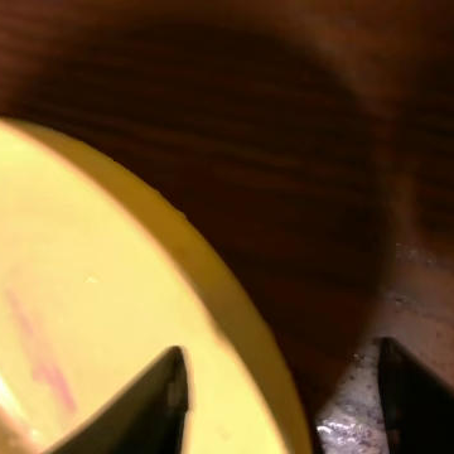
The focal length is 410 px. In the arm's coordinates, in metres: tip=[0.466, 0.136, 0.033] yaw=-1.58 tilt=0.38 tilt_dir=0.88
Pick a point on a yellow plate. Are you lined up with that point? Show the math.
Yellow plate: at (61, 332)
Going straight down, the gripper lands at: (309, 308)
Error right in the image ≈ -0.100 m
Error up in the image ≈ -0.022 m
Image right, in the arm's axes = (cos(yaw), sin(yaw)) = (cos(-1.58), sin(-1.58)) = (-0.009, -1.000)
Image up, in the arm's axes = (-sin(yaw), cos(yaw)) = (1.000, -0.009)
Move = error right × image right + error up × image up = -0.100 × (-0.009, -1.000) + (-0.022) × (1.000, -0.009) = (-0.021, 0.100) m
New position = tip + move = (0.466, 0.136) + (-0.021, 0.100) = (0.445, 0.236) m
Length of the move = √((-0.021)² + 0.100²) = 0.102 m
Lined up (within 0.02 m)? 0.102 ≥ 0.02, so no
